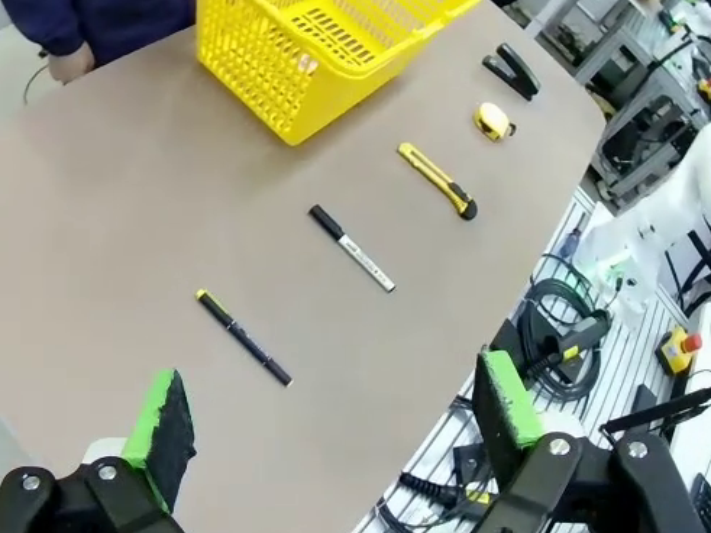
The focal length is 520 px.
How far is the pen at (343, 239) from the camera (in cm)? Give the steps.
Real size ≈ 13.8 cm
Edge pixels: (312, 207), (392, 290)
Size in pixels = √((392 - 312)² + (290 - 207)²) = 115 px
Distance = focal length × real size / size in pixels = 520 × 13.8 / 115 = 62.4 cm
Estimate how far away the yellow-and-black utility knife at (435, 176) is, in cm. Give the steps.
Real size ≈ 14.8 cm
Edge pixels: (402, 143), (476, 217)
Size in pixels = √((476 - 402)² + (217 - 143)²) = 105 px
Distance = focal length × real size / size in pixels = 520 × 14.8 / 105 = 73.3 cm
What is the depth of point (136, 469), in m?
0.097
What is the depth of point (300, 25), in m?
0.783
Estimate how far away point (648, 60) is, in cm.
185.8
